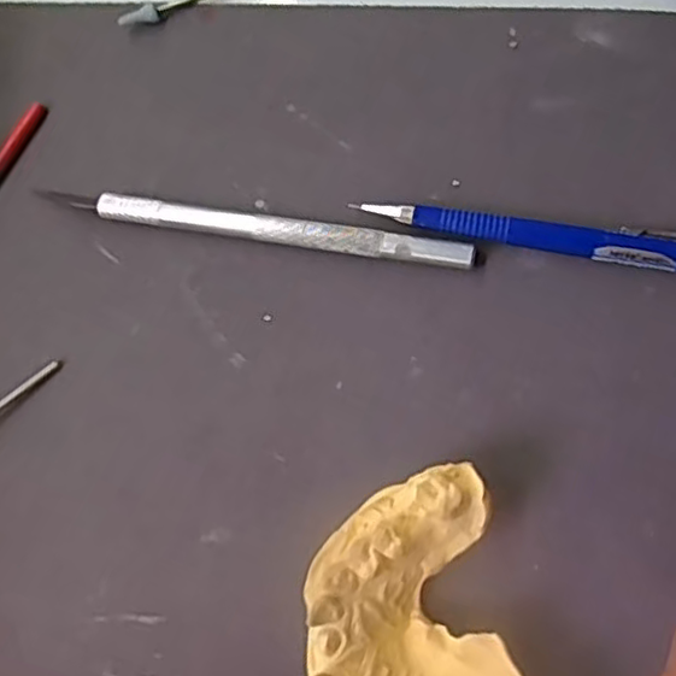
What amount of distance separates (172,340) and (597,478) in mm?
130

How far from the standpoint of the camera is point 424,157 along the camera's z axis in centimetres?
22.4

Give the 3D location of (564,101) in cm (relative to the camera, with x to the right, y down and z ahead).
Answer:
(7.3, -7.6, 21.7)

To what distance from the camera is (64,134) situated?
9.80 inches

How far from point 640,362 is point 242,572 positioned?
0.410 ft

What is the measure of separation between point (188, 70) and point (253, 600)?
0.534 feet

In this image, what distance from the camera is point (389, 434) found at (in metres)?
0.22

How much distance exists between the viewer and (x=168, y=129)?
24.3cm

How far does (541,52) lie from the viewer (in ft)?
0.72

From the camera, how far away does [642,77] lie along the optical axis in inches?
8.38

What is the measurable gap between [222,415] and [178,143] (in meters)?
0.09

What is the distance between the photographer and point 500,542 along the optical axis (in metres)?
0.20

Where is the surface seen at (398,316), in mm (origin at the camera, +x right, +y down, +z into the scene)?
(19, -8, 220)

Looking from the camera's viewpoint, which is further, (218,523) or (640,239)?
(218,523)

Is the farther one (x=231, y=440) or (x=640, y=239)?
(x=231, y=440)

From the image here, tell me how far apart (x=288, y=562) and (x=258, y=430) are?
36mm

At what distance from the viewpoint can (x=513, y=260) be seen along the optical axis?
21.4 cm

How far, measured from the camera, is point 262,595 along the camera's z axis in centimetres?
21.7

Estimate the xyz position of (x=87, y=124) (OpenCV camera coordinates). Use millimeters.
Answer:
(-80, -72, 249)

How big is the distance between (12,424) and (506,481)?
0.14 metres
